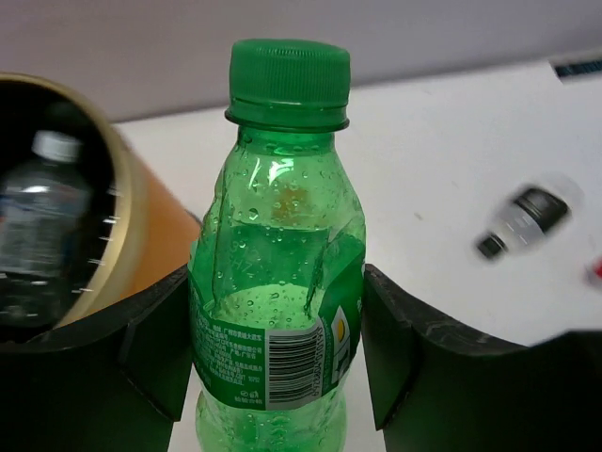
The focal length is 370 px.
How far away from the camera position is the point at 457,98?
560 mm

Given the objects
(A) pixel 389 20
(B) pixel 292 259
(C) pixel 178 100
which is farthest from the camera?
(C) pixel 178 100

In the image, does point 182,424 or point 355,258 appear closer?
point 355,258

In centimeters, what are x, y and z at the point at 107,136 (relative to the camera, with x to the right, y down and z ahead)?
(-13.0, -6.5, 25.5)

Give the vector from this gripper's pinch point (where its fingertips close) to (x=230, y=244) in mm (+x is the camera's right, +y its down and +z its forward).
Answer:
(-12, -13, -48)

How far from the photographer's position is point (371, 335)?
0.390 ft

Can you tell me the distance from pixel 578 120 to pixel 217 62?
1.748 feet

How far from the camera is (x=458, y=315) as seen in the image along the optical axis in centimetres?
46.6

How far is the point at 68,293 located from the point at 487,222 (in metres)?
0.515

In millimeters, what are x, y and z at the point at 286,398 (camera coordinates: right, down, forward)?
(-2, 48, 104)

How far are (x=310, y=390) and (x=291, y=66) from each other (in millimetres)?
88

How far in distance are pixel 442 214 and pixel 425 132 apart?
12.9 cm

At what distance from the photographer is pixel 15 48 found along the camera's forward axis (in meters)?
0.409

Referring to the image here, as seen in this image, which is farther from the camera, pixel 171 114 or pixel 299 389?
pixel 171 114

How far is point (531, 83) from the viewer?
56.7cm

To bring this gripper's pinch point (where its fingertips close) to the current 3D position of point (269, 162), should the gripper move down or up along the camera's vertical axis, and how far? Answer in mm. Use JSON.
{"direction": "up", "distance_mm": 35}

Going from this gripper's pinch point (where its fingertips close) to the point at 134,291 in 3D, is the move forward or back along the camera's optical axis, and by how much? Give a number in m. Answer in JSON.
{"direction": "forward", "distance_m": 0.114}

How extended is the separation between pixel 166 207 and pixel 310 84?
266mm

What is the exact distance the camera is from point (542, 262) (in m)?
0.485

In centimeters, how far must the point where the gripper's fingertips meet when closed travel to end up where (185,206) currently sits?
39.7

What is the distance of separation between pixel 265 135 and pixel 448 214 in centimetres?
46.3

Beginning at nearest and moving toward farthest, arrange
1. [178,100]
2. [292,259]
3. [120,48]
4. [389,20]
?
[292,259] → [120,48] → [389,20] → [178,100]

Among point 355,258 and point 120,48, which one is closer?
point 355,258

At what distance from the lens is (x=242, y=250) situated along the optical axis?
10.1 cm

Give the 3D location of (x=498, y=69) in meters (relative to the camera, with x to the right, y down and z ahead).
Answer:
(0.322, -0.253, 0.576)

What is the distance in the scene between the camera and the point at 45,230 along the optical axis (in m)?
0.328

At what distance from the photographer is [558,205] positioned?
1.463 ft
